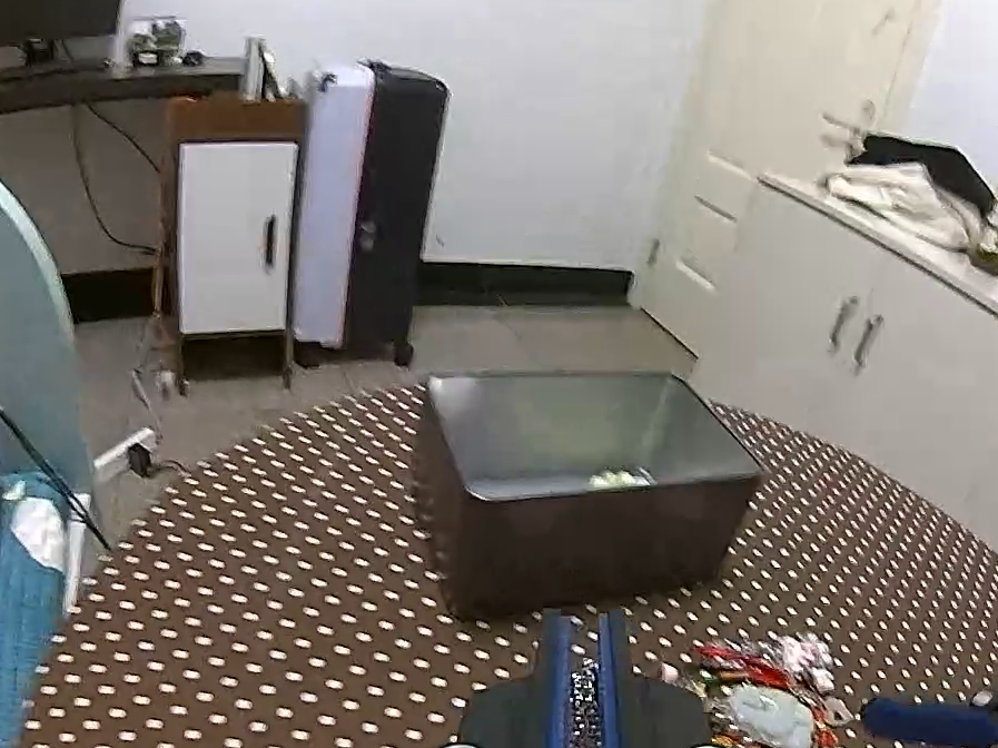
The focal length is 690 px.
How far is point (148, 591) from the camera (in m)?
0.25
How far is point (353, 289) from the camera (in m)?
1.67
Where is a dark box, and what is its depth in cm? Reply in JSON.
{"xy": [513, 452], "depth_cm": 27.9}
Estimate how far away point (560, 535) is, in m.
0.28
